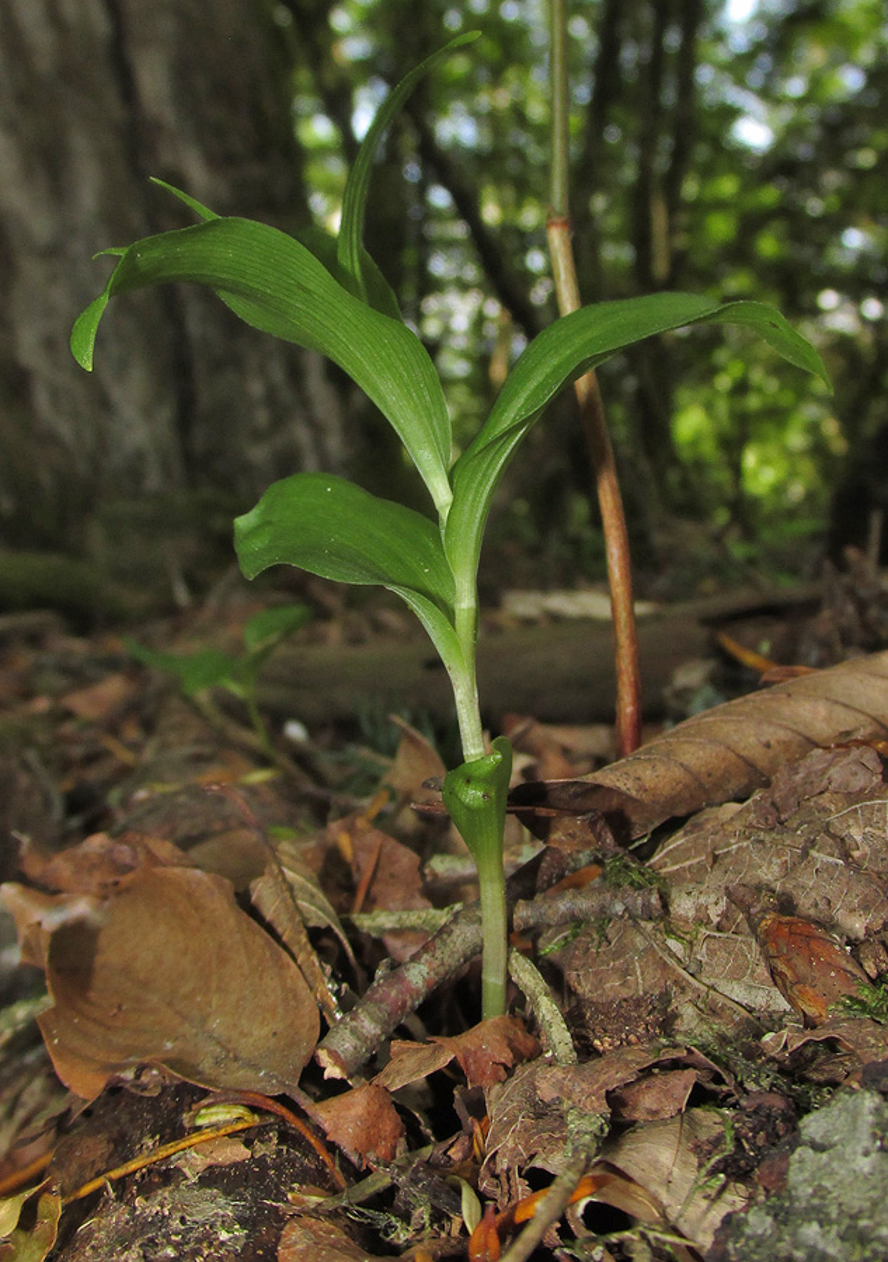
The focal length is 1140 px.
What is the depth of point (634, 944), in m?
0.21
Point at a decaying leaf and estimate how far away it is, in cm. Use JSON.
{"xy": [714, 934], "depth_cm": 20.2}
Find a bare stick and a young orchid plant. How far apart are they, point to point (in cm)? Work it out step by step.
Bare stick: at (456, 955), depth ≈ 21.3 cm
Young orchid plant: at (415, 404), depth ≈ 20.1 cm
Difference across the image ≈ 10.0 cm
Depth difference = 21.3 - 20.1 = 1.2 cm
Distance = √(difference across the image² + depth difference²) = √(10.0² + 1.2²) = 10.1 cm
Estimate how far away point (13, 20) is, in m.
0.56
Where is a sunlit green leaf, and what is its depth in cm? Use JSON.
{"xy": [566, 366], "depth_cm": 18.4}
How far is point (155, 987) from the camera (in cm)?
21.7
